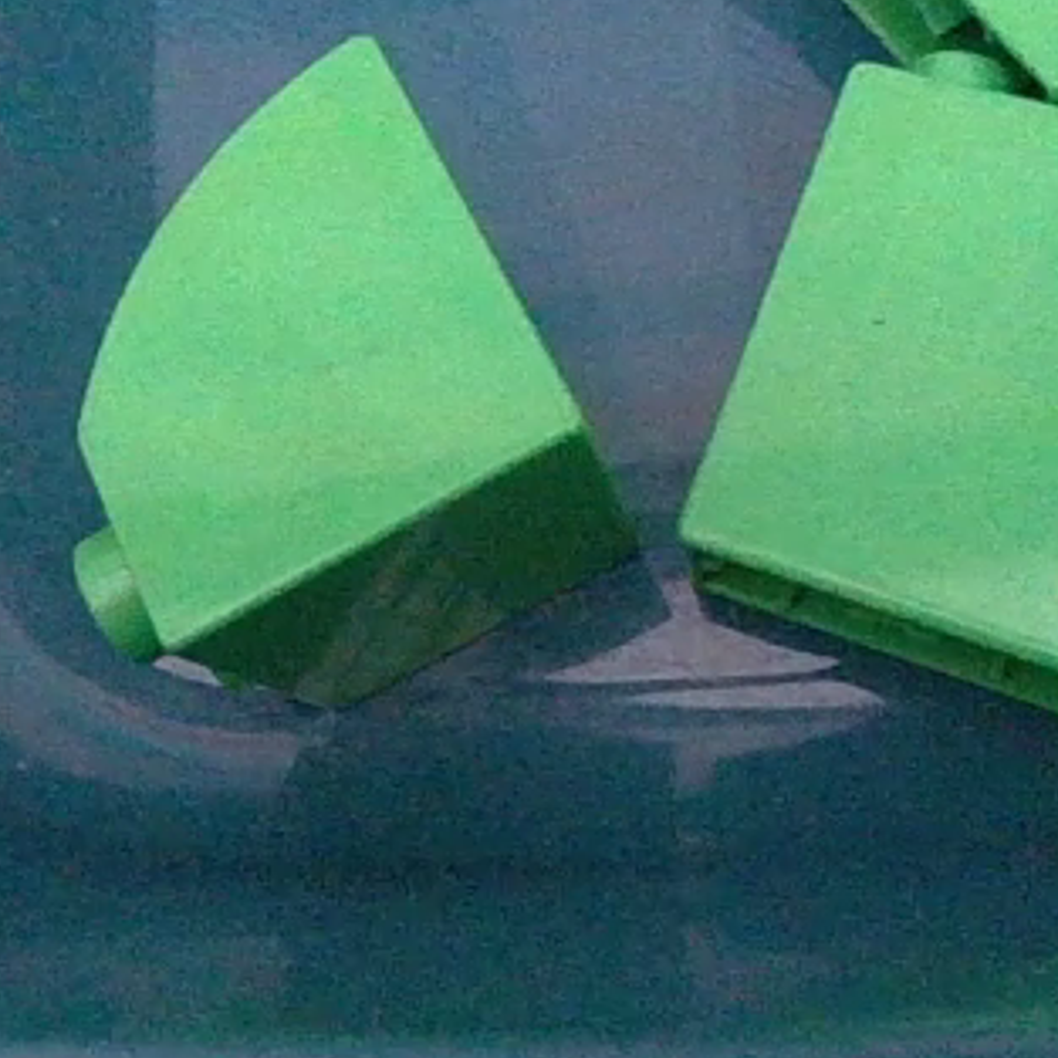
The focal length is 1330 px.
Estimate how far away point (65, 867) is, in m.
0.092
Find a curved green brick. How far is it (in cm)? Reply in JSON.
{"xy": [332, 373], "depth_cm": 8.1}
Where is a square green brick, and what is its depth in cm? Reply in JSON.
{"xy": [1002, 390], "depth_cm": 8.8}
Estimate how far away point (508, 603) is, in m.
0.102
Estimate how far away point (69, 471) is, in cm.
11.7
